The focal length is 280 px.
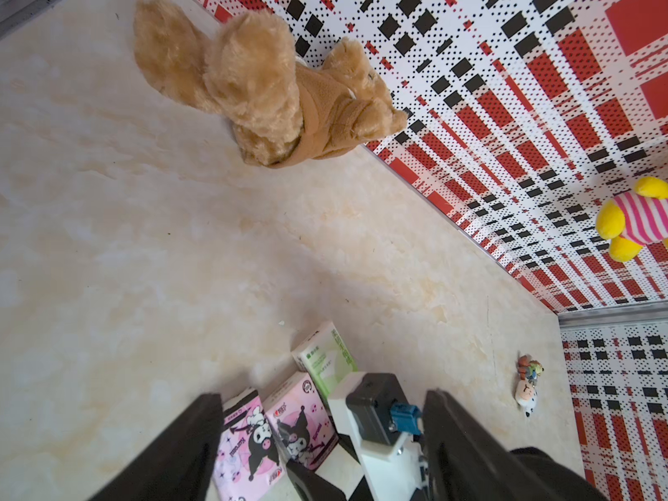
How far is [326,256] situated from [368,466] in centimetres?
22.6

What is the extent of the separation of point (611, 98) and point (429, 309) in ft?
1.212

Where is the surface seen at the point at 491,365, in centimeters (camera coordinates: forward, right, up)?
(54.8, 29.6, -20.3)

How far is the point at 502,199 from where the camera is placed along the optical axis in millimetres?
592

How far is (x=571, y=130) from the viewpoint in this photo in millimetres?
447

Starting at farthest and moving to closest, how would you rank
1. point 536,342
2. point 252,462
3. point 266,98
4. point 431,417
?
point 536,342
point 252,462
point 266,98
point 431,417

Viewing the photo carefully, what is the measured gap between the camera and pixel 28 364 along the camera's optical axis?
0.610 ft

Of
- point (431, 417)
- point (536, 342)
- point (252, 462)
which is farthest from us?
point (536, 342)

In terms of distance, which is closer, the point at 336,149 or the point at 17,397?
the point at 17,397

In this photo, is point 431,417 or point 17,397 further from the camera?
point 17,397

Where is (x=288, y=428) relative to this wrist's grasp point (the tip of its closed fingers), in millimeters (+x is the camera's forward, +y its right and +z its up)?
(162, -38, -103)

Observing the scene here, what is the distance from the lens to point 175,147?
291mm

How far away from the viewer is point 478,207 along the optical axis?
0.622 metres

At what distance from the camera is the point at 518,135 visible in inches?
18.58

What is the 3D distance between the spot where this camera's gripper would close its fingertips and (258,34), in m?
0.203

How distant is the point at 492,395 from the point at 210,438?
571 mm

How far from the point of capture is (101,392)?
0.672 ft

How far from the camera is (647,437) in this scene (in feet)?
2.192

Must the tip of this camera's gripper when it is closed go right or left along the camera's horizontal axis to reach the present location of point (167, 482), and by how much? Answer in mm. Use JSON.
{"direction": "left", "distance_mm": 36}

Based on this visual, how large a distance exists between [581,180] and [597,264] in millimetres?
282

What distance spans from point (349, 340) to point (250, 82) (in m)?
0.285

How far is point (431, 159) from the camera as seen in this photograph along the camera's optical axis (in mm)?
549

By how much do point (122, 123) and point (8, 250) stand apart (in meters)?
0.140

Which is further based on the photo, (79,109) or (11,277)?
(79,109)

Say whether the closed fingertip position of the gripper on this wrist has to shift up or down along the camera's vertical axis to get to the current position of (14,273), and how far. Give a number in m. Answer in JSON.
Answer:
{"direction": "up", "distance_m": 0.034}

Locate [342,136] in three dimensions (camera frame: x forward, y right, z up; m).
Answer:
(0.304, 0.009, 0.116)

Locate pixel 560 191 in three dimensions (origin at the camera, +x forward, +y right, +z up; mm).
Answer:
(546, 422, 104)
